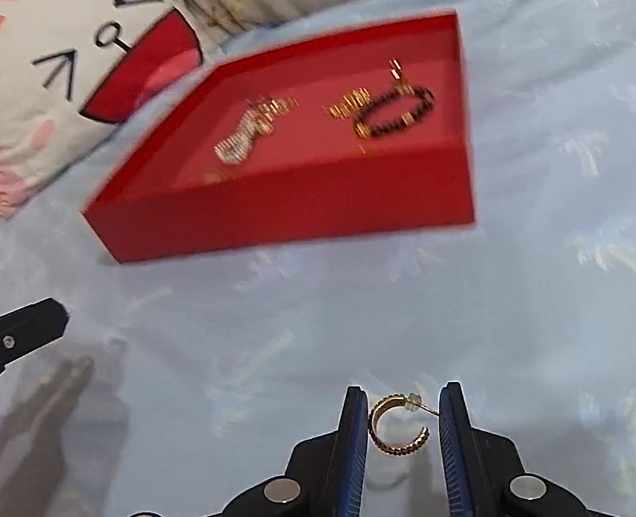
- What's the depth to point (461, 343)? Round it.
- 7 inches
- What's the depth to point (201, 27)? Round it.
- 24 inches
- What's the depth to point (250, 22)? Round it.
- 25 inches
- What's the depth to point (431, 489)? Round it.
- 5 inches
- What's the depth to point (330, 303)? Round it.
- 8 inches
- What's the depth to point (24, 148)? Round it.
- 19 inches
